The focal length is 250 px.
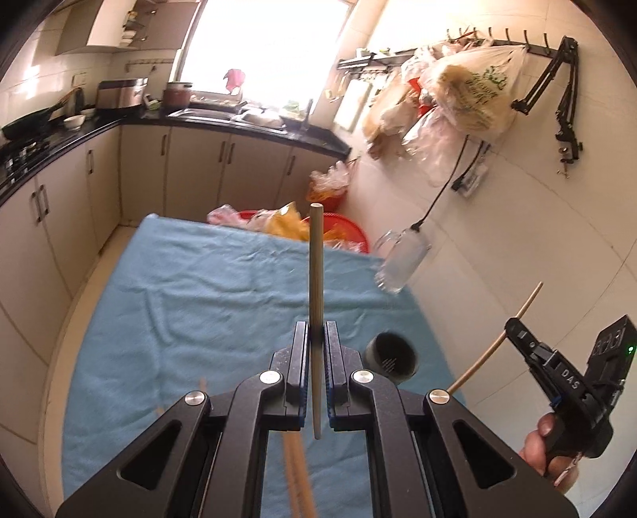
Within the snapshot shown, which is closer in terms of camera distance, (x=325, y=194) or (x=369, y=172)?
(x=369, y=172)

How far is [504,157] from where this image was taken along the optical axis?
0.466 metres

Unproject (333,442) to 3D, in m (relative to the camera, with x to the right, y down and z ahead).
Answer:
(0.024, 0.252, 0.281)

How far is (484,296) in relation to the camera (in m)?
0.523

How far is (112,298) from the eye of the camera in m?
0.305

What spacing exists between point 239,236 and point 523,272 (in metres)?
0.687

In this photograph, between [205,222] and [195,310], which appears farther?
[205,222]

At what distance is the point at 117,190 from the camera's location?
1.139 m

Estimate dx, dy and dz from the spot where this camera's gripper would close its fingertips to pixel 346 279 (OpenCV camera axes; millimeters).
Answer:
(73, -1, 449)

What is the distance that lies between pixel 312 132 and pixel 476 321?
1603 mm

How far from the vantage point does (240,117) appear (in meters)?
1.300

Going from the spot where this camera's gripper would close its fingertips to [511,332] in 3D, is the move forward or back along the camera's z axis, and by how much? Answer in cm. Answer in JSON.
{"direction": "forward", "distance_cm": 4.6}

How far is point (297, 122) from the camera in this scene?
164.2cm

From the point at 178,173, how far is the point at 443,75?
141.9 cm

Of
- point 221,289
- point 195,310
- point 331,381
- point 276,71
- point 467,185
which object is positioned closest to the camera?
point 331,381

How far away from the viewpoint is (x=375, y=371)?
305 millimetres

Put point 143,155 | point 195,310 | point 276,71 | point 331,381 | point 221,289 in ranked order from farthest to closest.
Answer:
point 276,71, point 143,155, point 221,289, point 195,310, point 331,381

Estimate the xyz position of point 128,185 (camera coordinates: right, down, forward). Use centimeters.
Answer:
(-121.7, -51.7, 118.0)

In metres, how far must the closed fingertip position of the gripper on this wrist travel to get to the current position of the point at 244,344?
0.270

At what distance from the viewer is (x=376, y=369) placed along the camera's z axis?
305 millimetres

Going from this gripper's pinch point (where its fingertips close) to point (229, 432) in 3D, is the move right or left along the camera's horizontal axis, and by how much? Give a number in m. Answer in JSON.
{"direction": "left", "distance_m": 0.022}

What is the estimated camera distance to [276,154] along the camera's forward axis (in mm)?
1310

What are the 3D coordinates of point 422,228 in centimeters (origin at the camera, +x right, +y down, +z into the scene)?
(36.2, -12.5, 77.5)

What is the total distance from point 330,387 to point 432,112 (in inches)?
30.41

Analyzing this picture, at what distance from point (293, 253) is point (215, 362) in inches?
12.86

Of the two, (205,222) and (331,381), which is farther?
(205,222)

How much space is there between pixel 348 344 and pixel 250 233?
0.347m
